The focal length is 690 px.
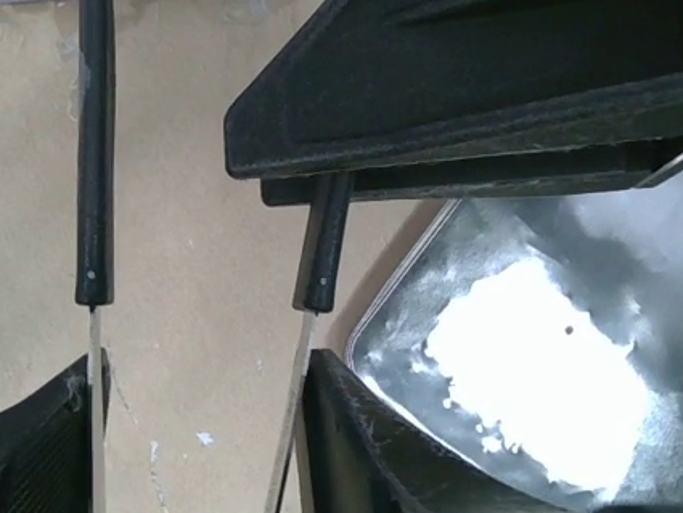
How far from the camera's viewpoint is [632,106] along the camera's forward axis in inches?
4.00

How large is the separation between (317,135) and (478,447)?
8.71 inches

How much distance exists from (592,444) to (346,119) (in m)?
0.247

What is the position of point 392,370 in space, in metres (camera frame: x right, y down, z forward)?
(0.021, 0.048, 0.297)

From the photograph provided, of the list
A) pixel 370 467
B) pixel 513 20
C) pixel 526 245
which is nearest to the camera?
pixel 370 467

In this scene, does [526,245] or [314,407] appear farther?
[526,245]

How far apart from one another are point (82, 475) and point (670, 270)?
284mm

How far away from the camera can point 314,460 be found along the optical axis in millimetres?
130

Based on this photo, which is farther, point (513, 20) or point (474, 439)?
point (474, 439)

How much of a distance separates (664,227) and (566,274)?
0.164ft

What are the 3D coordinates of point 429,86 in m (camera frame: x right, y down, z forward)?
(0.014, -0.028, 0.115)

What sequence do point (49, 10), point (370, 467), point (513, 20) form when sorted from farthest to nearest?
point (49, 10), point (513, 20), point (370, 467)

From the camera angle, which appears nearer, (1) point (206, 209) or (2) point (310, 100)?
(2) point (310, 100)

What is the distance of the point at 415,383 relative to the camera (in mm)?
298

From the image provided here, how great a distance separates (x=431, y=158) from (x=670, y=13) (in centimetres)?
4.1

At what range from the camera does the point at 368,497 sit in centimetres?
8.8

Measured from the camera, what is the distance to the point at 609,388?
0.316m

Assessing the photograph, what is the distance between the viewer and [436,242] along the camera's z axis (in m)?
0.302

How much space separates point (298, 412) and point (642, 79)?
0.085 metres

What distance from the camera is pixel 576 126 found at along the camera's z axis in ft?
0.352

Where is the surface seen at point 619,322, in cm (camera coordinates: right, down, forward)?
(12.0, 2.9, 31.8)

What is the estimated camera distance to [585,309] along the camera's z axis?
1.033 ft

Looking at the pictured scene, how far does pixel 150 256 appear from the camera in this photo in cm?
28.1
